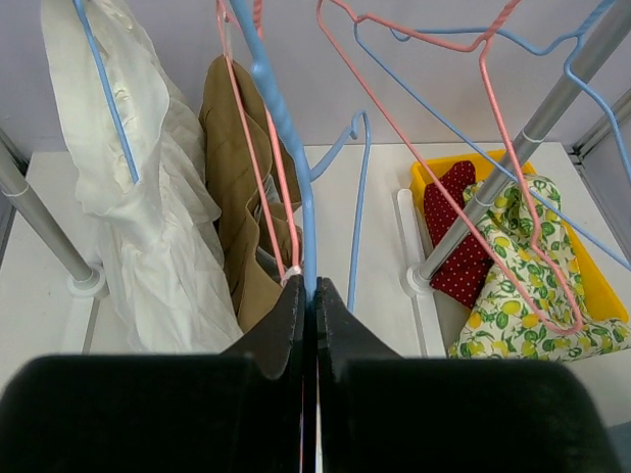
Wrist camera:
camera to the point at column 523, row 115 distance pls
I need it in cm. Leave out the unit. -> 80.8
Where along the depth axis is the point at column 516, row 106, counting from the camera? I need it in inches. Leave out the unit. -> 30.7
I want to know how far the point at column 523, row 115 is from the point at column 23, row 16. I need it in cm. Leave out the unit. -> 85.8
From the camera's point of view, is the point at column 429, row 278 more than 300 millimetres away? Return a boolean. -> True
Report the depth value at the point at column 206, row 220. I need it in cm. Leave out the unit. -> 43.0
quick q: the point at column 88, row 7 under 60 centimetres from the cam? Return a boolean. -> True
